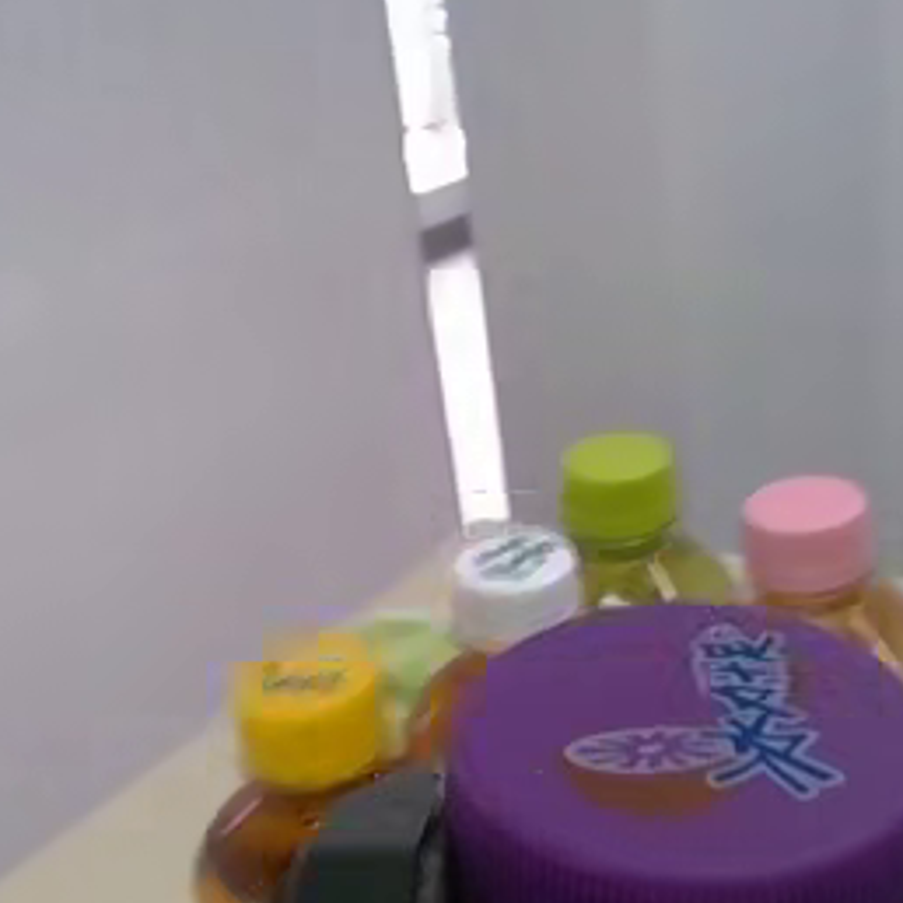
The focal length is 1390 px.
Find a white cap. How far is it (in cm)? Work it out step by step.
Pixel: (516, 582)
Edge pixels: (453, 588), (579, 588)
Apparent span = 579 - 453 = 126 px
Real span ≈ 2.9 cm
Distance = focal length · real span / apparent span = 1390 · 2.9 / 126 = 32.0 cm
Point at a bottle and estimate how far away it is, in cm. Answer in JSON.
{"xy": [694, 792], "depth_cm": 7.9}
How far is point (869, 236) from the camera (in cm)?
95.6
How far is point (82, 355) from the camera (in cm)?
82.8
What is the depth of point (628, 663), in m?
0.092
